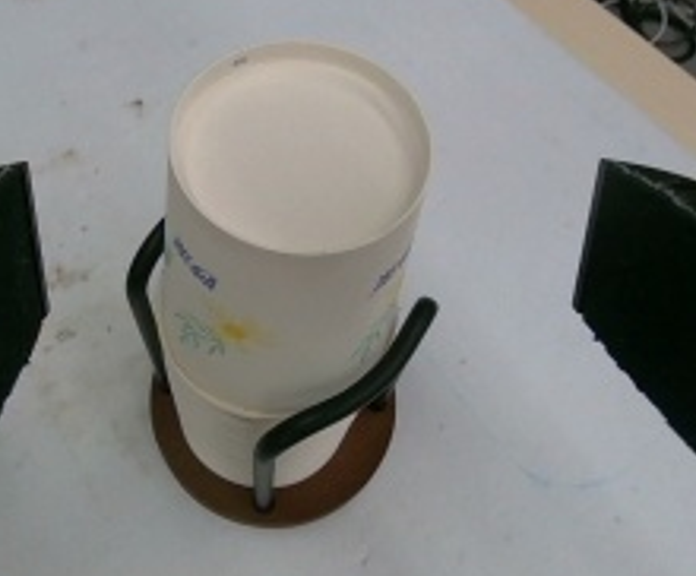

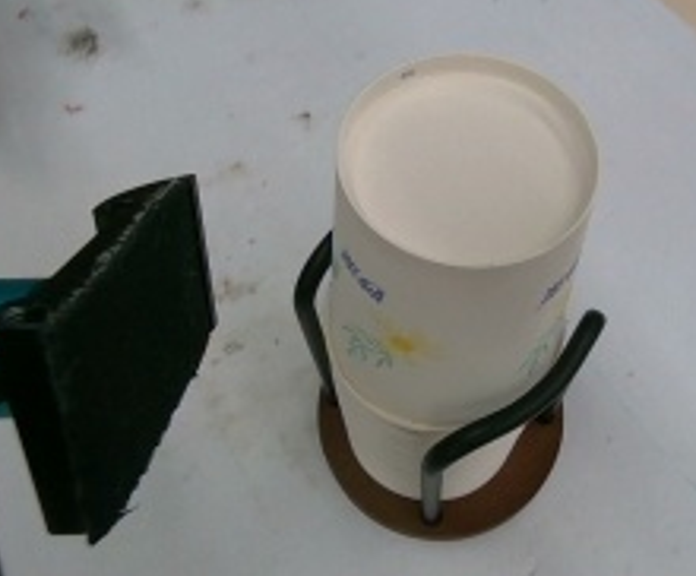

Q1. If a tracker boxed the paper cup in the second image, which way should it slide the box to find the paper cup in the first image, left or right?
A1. left

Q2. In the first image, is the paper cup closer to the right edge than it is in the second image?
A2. no

